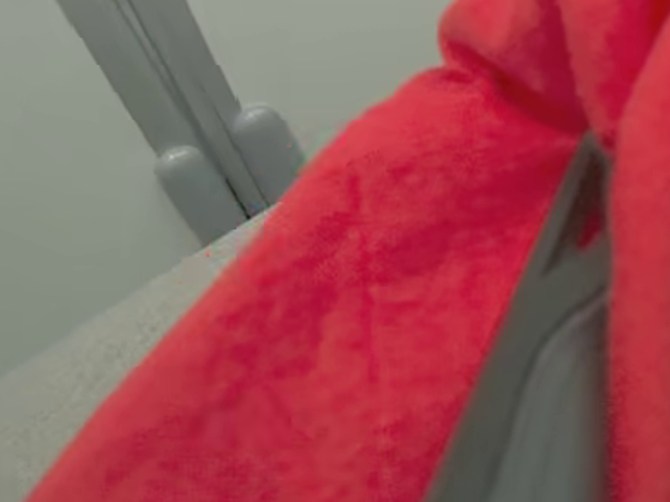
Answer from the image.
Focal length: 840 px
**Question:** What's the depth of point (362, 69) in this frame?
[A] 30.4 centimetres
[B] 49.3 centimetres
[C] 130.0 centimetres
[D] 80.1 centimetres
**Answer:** [D] 80.1 centimetres

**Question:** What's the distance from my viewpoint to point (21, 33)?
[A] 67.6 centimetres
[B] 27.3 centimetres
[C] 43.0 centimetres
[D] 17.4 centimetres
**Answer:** [A] 67.6 centimetres

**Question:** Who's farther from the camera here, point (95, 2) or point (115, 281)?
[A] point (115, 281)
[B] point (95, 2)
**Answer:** [A] point (115, 281)

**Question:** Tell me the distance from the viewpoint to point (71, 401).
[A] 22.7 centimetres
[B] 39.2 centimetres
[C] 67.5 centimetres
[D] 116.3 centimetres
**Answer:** [B] 39.2 centimetres

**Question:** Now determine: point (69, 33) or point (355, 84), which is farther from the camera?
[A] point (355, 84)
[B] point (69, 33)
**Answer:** [A] point (355, 84)

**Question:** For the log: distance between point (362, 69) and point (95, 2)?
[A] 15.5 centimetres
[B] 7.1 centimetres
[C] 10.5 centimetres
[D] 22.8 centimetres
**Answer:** [D] 22.8 centimetres

